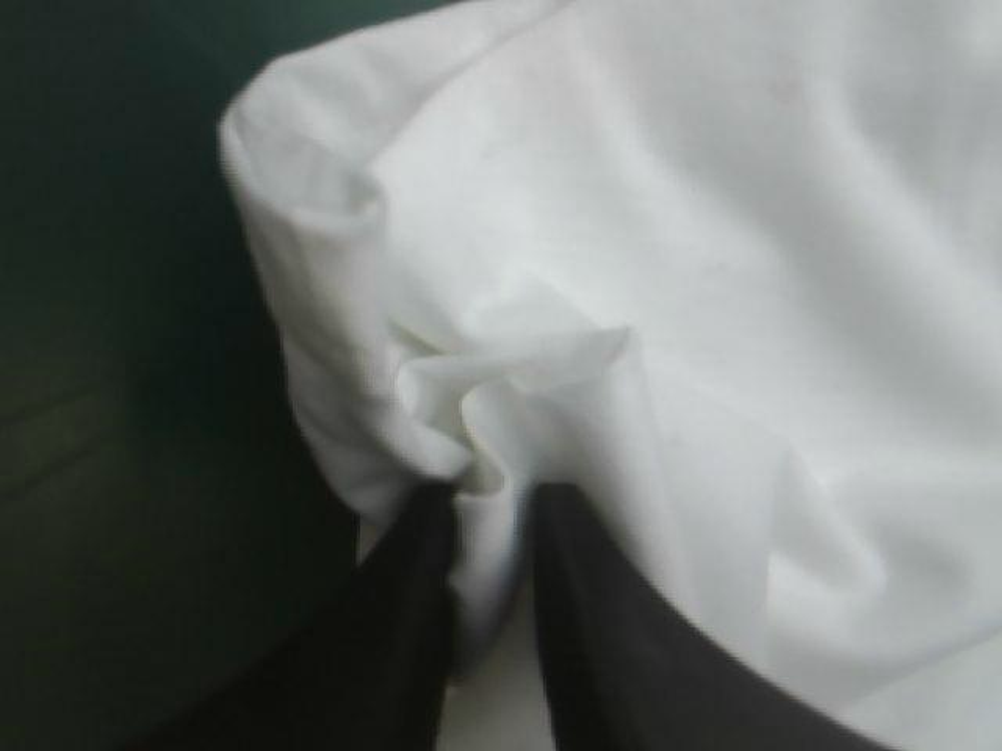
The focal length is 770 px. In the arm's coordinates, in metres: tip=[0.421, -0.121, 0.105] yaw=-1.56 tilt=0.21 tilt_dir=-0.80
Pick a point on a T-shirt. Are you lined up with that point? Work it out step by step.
T-shirt: pixel (706, 313)
Spot straight below the gripper: (504, 540)
Error right in the image ≈ 0.040 m
Error up in the image ≈ 0.031 m
Image right, in the arm's axes = (cos(yaw), sin(yaw)) = (cos(-1.56), sin(-1.56)) = (0.011, -1.000)
Image up, in the arm's axes = (-sin(yaw), cos(yaw)) = (1.000, 0.011)
Move = error right · image right + error up · image up = 0.040 · (0.011, -1.000) + 0.031 · (1.000, 0.011) = (0.031, -0.040) m
Goal = tip + move = (0.421, -0.121) + (0.031, -0.040) = (0.452, -0.161) m
Distance to move = √(0.031² + (-0.040)²) = 0.051 m
Lined up (within 0.02 m)? 0.051 ≥ 0.02, so no
